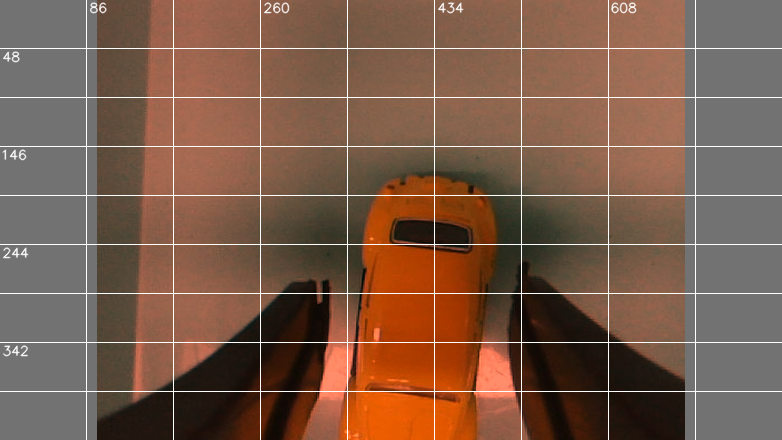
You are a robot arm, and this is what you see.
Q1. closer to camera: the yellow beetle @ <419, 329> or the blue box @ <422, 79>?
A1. The yellow beetle sits closer.

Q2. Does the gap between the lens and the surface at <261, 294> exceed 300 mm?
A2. nope

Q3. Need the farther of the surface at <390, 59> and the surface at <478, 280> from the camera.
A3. The surface at <390, 59> lies farther out.

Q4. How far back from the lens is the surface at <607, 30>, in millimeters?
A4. Maybe 205 mm.

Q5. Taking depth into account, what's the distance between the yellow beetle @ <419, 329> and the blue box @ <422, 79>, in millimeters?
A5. Close to 104 mm.

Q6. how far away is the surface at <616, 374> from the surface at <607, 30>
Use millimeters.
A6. Close to 166 mm.

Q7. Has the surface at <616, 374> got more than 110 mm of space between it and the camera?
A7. nope

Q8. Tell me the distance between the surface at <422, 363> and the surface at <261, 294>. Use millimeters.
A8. Best guess: 86 mm.

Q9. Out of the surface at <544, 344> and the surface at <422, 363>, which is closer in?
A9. It looks like the surface at <544, 344> is nearer.

